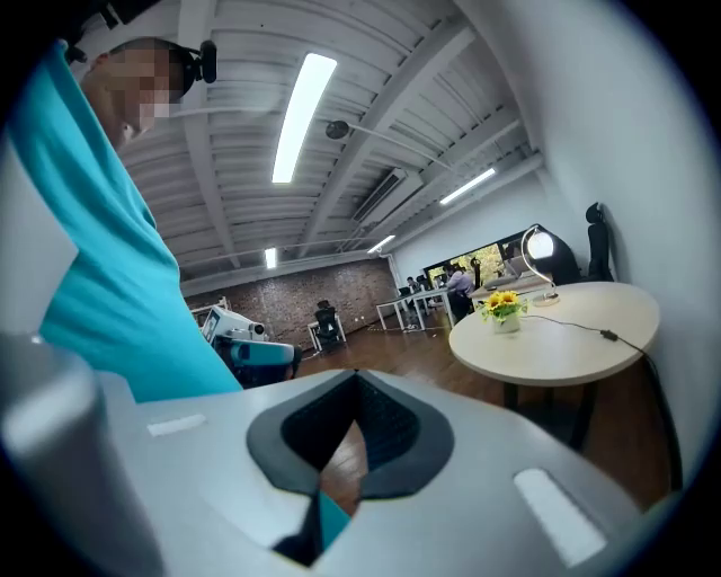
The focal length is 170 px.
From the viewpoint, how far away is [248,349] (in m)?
0.251

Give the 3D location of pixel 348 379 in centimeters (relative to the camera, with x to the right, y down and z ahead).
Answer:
(-0.6, 5.9, 9.4)

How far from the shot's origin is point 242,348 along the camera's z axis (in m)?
0.251

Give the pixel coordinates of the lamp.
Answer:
(541,246)

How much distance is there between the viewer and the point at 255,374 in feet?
0.860

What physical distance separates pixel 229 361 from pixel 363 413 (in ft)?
0.975

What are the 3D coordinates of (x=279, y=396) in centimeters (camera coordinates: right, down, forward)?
(-3.7, 5.4, 6.8)

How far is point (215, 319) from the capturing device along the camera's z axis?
0.297 m

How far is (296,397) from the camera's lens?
0.069m

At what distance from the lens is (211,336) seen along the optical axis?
0.922 feet

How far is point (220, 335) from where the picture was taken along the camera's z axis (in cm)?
27.9

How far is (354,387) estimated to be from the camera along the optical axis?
97mm
